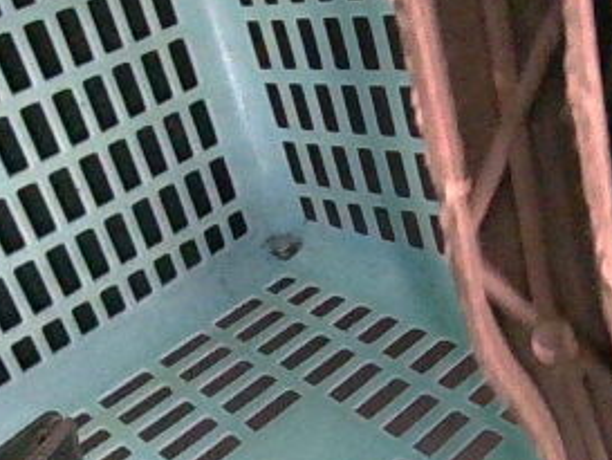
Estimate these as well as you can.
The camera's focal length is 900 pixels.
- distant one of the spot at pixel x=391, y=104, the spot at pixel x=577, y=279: spot at pixel x=391, y=104
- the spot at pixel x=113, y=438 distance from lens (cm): 35.3
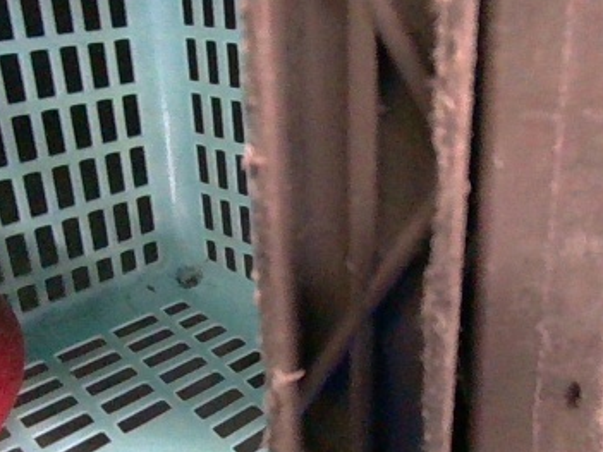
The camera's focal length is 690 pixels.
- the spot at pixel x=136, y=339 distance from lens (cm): 33.2
